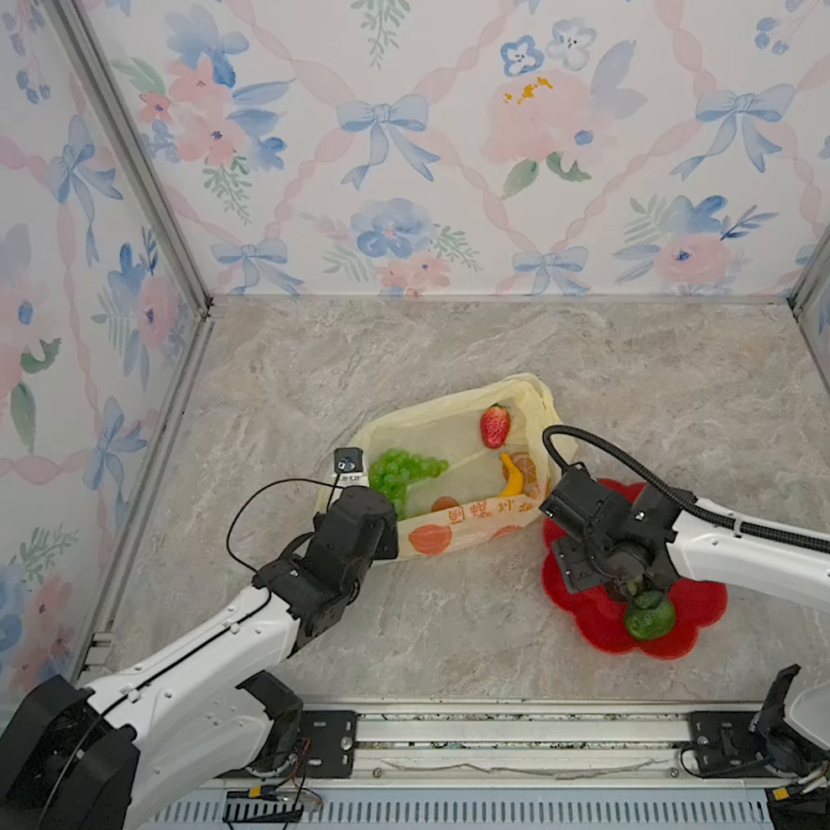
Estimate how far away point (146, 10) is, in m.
0.853
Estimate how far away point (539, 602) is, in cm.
86.3
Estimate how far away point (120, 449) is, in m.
0.992
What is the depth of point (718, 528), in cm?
55.9
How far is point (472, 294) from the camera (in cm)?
125.1
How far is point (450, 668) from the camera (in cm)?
81.3
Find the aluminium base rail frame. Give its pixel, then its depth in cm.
(400, 767), 74.3 cm
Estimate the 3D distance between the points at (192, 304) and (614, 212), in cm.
82.7
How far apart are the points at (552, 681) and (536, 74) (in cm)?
85.1
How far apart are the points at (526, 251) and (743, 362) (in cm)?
44.5
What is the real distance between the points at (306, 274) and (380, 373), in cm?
27.1
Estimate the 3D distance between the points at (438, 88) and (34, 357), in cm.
66.3
